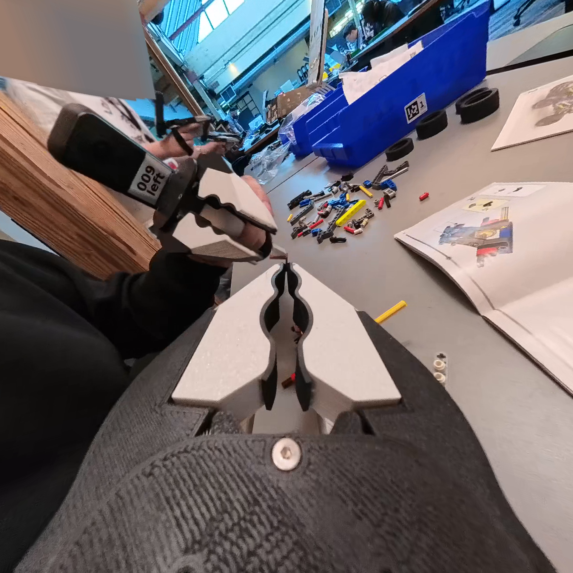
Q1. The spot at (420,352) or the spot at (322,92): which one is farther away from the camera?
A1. spot at (322,92)

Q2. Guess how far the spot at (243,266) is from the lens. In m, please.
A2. 0.445

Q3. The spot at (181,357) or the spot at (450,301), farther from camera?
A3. spot at (450,301)

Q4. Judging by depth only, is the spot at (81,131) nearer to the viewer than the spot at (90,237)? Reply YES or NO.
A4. YES

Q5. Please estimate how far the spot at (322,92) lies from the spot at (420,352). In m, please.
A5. 1.516

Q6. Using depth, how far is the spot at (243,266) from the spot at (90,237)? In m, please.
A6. 0.567

